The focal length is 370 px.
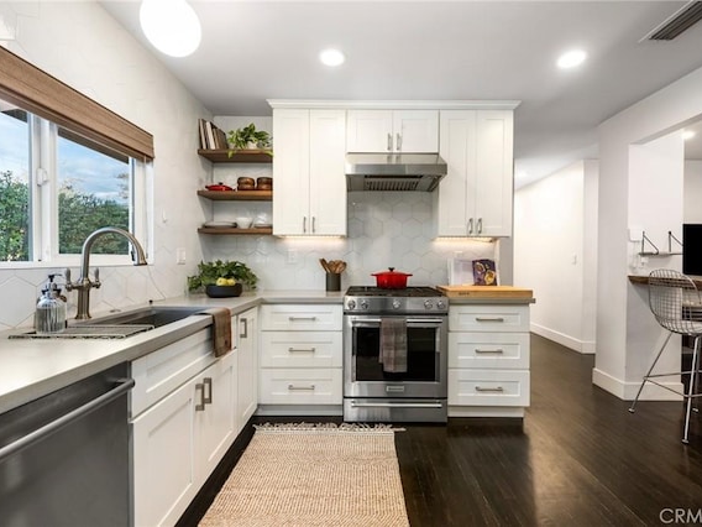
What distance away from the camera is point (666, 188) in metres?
3.10

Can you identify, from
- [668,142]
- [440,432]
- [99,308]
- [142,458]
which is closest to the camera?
[142,458]

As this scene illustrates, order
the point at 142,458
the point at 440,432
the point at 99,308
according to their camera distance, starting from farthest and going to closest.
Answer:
the point at 440,432 → the point at 99,308 → the point at 142,458

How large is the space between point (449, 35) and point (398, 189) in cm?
132

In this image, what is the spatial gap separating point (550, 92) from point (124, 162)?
303 centimetres

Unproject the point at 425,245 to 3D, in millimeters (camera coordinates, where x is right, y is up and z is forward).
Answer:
(683, 162, 3347)

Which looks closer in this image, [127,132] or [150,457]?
[150,457]

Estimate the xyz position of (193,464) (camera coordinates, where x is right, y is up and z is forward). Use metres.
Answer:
(-0.70, -0.89, 1.68)

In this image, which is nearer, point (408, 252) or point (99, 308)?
point (99, 308)

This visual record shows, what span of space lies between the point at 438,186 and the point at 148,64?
2180mm

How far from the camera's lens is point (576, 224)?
471 cm

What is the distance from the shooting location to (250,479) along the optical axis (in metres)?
1.98

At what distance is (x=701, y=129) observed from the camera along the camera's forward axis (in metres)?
3.63

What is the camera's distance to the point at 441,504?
178cm

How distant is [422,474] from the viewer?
79.9 inches

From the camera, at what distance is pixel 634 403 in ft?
9.25

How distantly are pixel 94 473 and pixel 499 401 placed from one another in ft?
8.06

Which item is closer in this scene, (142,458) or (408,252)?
(142,458)

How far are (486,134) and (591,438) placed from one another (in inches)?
92.4

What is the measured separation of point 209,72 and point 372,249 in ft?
6.04

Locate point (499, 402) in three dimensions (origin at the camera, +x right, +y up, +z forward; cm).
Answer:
(110, -102, 269)

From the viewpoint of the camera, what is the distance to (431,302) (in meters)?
2.64

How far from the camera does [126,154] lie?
2177 mm
